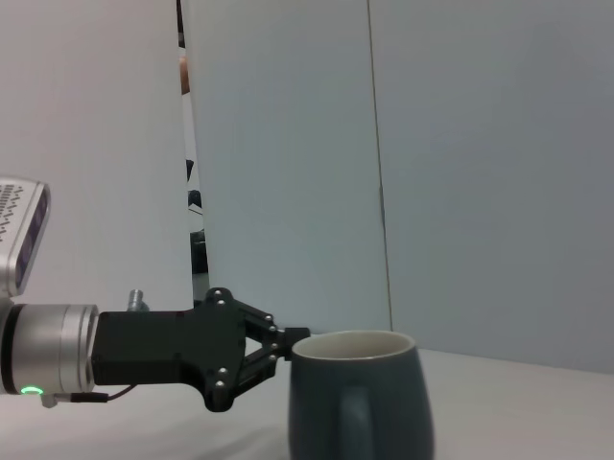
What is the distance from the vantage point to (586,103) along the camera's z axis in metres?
0.540

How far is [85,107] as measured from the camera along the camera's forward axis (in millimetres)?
828

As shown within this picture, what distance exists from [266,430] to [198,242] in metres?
0.585

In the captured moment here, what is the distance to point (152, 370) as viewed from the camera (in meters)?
0.341

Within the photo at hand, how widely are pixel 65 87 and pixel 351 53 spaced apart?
1.299ft

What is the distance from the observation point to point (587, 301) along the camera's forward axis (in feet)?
1.832

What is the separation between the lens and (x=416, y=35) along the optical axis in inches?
25.94

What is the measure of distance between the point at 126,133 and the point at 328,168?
0.324 metres

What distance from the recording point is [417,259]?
688 millimetres

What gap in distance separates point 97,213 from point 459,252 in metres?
0.517

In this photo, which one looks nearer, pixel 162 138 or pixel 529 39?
pixel 529 39

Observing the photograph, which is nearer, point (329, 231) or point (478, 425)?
point (478, 425)

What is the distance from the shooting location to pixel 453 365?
0.621 meters

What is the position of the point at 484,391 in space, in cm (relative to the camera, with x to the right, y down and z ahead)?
(15.4, 14.5, 52.9)

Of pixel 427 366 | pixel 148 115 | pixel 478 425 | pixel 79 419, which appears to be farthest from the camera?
pixel 148 115

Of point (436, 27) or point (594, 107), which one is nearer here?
point (594, 107)

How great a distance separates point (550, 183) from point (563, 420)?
0.756ft

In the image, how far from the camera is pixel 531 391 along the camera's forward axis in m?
0.521

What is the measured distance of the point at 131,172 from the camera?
2.909ft

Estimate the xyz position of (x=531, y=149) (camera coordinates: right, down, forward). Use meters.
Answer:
(0.216, -0.081, 0.580)

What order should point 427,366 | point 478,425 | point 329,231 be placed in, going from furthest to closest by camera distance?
point 329,231 > point 427,366 > point 478,425

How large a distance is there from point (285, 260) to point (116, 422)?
1.288ft

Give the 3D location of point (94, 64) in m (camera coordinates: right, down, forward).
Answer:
(-0.312, -0.238, 0.836)
